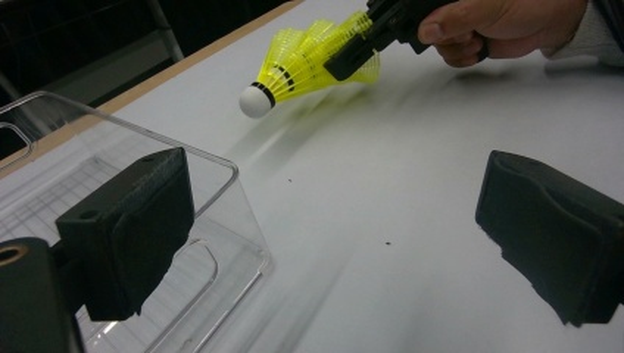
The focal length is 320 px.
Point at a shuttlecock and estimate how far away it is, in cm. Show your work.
Position in the image: (293, 75)
Endpoints: (295, 30), (314, 90)
Span in the image = sqrt((314 - 295)^2 + (90 - 30)^2) = 63 px
True span ≈ 5.7 cm
Depth = focal length * true span / span in the image = 320 * 5.7 / 63 = 29.0 cm
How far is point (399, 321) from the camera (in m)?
0.164
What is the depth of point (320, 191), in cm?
24.2
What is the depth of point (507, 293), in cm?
16.5
